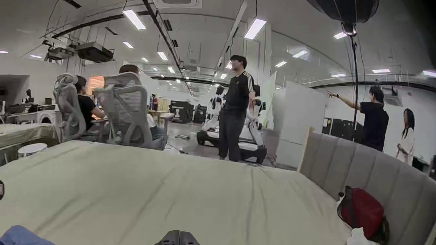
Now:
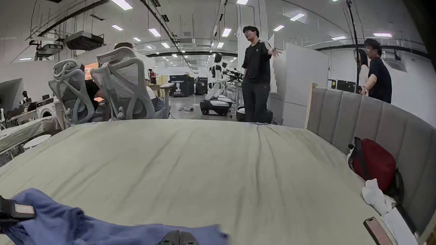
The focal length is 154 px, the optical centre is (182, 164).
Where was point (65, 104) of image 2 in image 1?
[63, 116]
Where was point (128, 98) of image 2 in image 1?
[128, 123]
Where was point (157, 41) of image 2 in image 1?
[163, 64]
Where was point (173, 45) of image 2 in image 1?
[178, 71]
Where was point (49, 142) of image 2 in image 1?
[44, 155]
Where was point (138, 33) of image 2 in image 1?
[147, 54]
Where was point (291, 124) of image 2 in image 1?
[284, 162]
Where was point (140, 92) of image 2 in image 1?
[140, 119]
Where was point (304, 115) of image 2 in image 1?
[297, 152]
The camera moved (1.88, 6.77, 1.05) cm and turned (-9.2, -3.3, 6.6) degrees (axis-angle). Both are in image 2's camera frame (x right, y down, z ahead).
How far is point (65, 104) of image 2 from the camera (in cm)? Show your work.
In image 1: (63, 116)
Lens distortion: too large to triangulate
Estimated depth: about 128.0 cm
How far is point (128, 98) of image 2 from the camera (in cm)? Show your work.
In image 1: (128, 123)
Lens distortion: too large to triangulate
Estimated depth: about 115.0 cm
